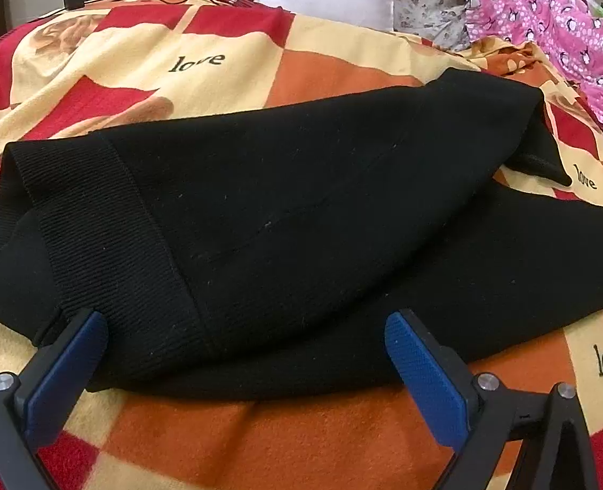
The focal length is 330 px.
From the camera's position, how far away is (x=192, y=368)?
4.09 inches

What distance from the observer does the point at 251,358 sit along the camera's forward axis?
111 millimetres

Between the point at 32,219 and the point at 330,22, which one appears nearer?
the point at 32,219

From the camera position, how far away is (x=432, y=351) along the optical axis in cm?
8.8

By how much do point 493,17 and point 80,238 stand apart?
1217 millimetres

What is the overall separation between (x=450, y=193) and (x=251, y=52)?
22.0 centimetres

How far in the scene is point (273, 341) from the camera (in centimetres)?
11.4

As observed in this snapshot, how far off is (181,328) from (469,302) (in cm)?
12.9

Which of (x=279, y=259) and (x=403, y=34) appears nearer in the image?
(x=279, y=259)

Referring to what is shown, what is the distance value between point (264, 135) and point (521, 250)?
0.587 feet

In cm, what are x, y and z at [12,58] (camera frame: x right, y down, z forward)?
(-47.9, -31.2, 32.4)

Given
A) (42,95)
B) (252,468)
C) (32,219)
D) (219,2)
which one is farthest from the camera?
(219,2)

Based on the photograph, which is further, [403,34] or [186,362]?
[403,34]

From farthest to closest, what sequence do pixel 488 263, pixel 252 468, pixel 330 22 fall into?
1. pixel 330 22
2. pixel 488 263
3. pixel 252 468

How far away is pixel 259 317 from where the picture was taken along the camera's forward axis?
111 millimetres

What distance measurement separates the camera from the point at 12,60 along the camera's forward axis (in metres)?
0.324

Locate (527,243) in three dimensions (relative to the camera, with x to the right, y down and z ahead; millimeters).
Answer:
(156, 3, 186)

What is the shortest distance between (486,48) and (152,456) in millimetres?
975

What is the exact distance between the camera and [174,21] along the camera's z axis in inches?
10.84

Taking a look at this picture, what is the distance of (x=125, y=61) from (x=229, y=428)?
308 millimetres

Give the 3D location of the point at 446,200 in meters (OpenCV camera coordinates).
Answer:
(0.077, -0.021, 0.160)

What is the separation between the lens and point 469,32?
0.771 meters

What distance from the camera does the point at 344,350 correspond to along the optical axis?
11.9cm
